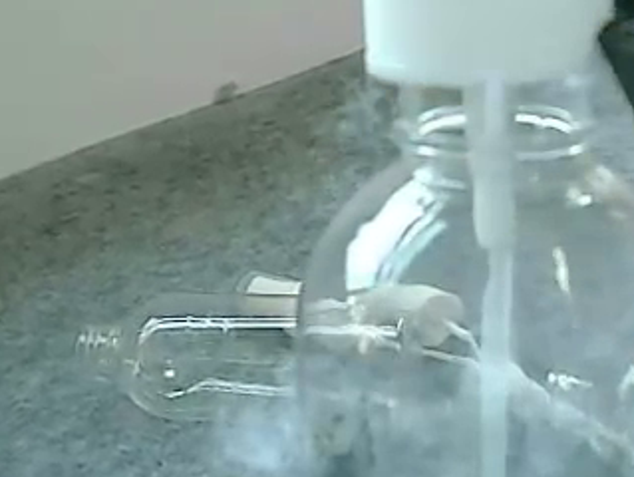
[request] At what distance from the camera does pixel (48, 74) appear? Tell me briefly.
[reply] The camera is 17.6 in from pixel (48, 74).
[request] At what distance from the camera does pixel (12, 159) appear? Tell me briefly.
[reply] The camera is 17.8 in from pixel (12, 159).
[request] At what distance from the camera does pixel (472, 390) appear? Tell me briefly.
[reply] The camera is 3.4 in from pixel (472, 390).
[request] At what distance from the camera does pixel (42, 36) appear? Tell me briefly.
[reply] The camera is 17.3 in from pixel (42, 36).
[request] At what distance from the camera does pixel (595, 10) appear? Tell me briefly.
[reply] The camera is 3.2 in from pixel (595, 10).
[request] At what distance from the camera does pixel (148, 62) appear? Tell me briefly.
[reply] The camera is 18.4 in from pixel (148, 62).
[request] Give me the range from the camera to pixel (150, 169). Tell me briefly.
[reply] I'd say 17.3 in.
[request] how far between pixel (595, 10) and pixel (150, 169)
Tell me briefly.
[reply] About 14.7 in, straight-line.
